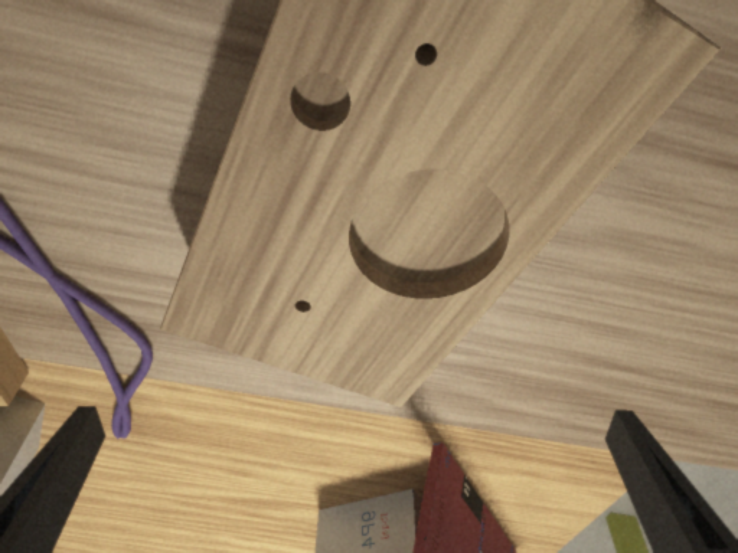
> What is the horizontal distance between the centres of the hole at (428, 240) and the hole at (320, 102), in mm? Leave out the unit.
49
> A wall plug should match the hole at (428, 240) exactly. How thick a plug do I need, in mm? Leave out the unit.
45
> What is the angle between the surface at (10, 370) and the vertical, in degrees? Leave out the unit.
0
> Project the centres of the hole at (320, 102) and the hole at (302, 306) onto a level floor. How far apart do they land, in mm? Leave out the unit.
67
